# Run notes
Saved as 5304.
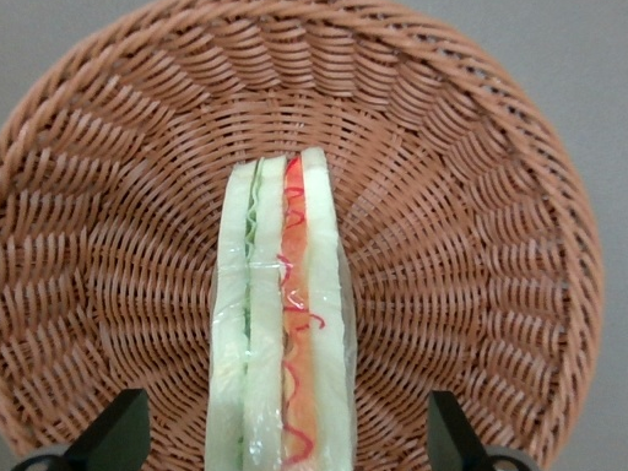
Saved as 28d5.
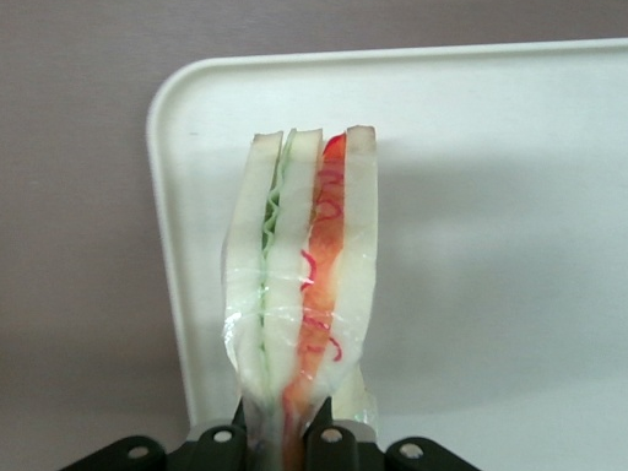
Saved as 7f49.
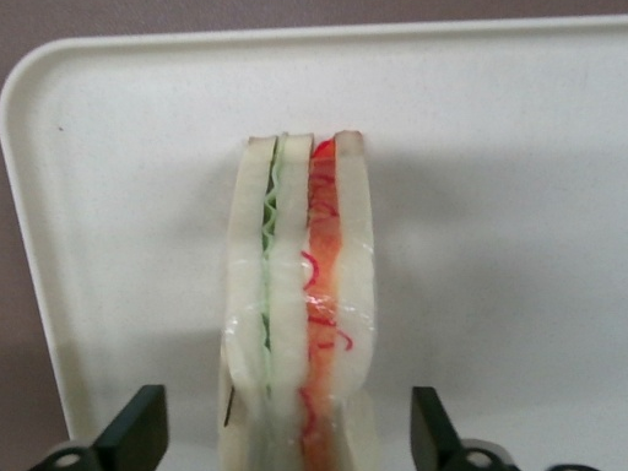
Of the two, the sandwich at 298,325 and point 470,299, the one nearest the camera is the sandwich at 298,325.
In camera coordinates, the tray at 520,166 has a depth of 20.2 cm.
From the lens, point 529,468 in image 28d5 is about 27.4 cm away.
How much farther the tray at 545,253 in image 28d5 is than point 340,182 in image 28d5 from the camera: 7.4 cm.
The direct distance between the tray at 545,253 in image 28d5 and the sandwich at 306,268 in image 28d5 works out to 15.5 cm.
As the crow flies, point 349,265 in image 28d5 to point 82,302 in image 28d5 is 17.4 cm.
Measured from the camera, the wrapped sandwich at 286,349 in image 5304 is 16.7 cm away.
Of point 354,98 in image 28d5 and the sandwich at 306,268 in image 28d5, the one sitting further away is point 354,98 in image 28d5.
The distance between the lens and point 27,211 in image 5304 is 22.7 cm.
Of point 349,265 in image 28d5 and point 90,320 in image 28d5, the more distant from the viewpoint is point 90,320 in image 28d5.
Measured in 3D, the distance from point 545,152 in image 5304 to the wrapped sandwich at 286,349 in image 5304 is 13.4 cm.
